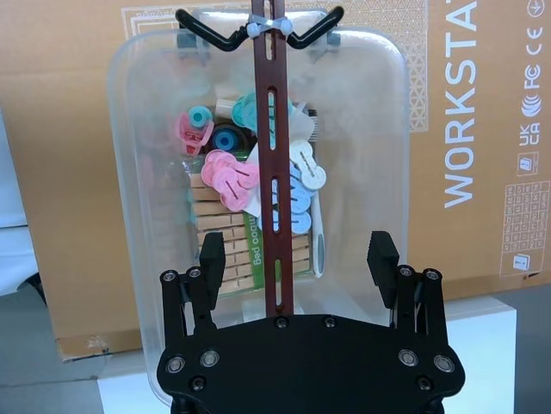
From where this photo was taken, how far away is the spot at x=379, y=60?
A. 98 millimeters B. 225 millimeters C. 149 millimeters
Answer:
B
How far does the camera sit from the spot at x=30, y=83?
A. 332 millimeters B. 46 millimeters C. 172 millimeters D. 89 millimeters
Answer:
A
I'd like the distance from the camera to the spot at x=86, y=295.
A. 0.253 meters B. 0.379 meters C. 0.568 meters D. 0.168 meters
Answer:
B
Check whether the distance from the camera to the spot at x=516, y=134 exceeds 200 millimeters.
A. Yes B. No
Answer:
A
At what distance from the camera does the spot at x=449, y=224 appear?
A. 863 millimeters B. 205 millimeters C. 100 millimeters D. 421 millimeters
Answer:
D
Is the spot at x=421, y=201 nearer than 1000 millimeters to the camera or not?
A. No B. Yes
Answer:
B
